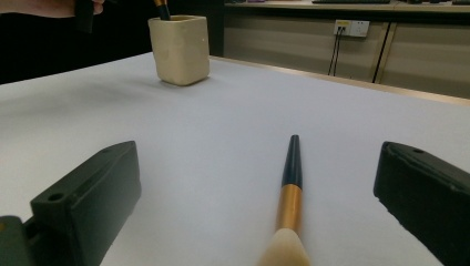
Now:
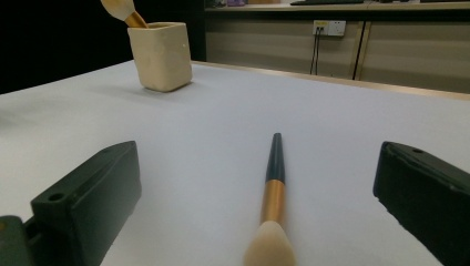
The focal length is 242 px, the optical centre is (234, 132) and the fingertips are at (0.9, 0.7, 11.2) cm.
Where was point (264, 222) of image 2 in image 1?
[280, 229]
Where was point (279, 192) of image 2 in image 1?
[296, 197]
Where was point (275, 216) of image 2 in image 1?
[291, 223]
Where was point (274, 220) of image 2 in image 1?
[290, 228]
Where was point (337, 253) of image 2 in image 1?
out of view
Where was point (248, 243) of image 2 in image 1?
[262, 250]
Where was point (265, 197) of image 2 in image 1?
[281, 203]
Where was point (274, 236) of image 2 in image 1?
[290, 245]
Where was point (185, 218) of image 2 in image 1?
[195, 218]
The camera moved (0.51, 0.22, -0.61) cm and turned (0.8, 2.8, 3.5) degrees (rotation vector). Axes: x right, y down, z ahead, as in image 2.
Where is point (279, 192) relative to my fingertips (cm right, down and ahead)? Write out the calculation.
In image 1: (296, 197)
Lens distortion: small
Without the rotation = (296, 197) rotated by (-0.8, -2.8, -3.5) degrees = (288, 196)
Disparity in x = 288 - 279 = 9 px, too small to triangulate
Estimated depth: about 18.2 cm
Right of the camera = (x - centre x) * depth / focal length = (279 - 234) * 18.2 / 242 = 3.4 cm
Down from the camera = (y - centre y) * depth / focal length = (192 - 132) * 18.2 / 242 = 4.5 cm
Offset = (right, down, depth) - fingertips = (3.4, 4.5, 18.2) - (0.9, 0.7, 11.2) = (2.5, 3.8, 7.0) cm
Between the fingers? no
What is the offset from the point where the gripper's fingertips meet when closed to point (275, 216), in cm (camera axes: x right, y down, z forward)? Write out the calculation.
In image 1: (291, 223)
Lens distortion: small
Without the rotation = (291, 223) rotated by (-0.8, -2.8, -3.5) degrees = (284, 223)
Disparity in x = 284 - 275 = 9 px, too small to triangulate
Estimated depth: about 16.2 cm
Right of the camera = (x - centre x) * depth / focal length = (275 - 234) * 16.2 / 242 = 2.7 cm
Down from the camera = (y - centre y) * depth / focal length = (216 - 132) * 16.2 / 242 = 5.6 cm
Offset = (right, down, depth) - fingertips = (2.7, 5.6, 16.2) - (0.9, 0.7, 11.2) = (1.8, 4.9, 5.0) cm
Between the fingers? no
